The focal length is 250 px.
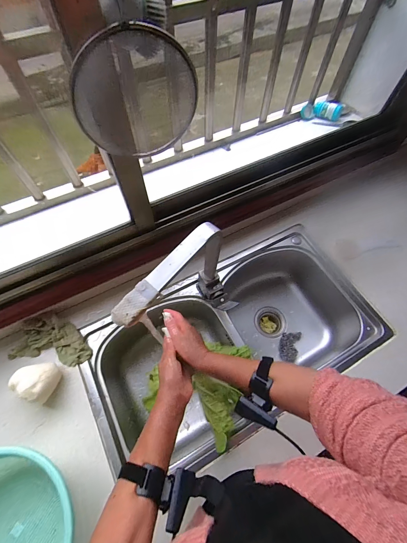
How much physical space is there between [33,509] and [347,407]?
62.2 centimetres

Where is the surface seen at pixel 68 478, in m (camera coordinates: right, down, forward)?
(-0.273, 0.417, 0.507)

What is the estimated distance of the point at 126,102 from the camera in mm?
608

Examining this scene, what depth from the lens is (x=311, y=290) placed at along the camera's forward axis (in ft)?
2.84

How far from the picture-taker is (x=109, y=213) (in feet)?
2.48

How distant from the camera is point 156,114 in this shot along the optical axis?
0.66 m

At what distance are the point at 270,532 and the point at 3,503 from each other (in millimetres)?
560

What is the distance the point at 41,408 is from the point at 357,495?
25.12 inches

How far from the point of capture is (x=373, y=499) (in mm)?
206

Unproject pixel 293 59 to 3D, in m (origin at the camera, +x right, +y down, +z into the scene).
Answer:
(0.263, -0.618, 0.735)

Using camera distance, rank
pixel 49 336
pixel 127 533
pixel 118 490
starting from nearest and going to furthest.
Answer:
pixel 127 533 → pixel 118 490 → pixel 49 336

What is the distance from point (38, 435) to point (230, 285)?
25.19 inches

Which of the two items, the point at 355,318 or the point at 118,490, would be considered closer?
the point at 118,490

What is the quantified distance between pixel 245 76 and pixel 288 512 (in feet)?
2.93

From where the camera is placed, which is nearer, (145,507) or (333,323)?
(145,507)

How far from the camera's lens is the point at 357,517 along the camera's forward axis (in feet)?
0.66

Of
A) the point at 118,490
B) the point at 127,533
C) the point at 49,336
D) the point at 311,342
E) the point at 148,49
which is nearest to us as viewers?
the point at 127,533

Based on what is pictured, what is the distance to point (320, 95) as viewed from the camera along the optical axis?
3.062 ft

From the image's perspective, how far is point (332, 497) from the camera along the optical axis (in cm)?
22.6

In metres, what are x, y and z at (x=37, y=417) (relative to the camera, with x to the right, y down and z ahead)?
(-0.380, 0.333, 0.574)

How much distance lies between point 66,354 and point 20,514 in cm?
30.0

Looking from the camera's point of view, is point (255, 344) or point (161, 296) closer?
point (161, 296)

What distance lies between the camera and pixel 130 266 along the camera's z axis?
2.320 feet
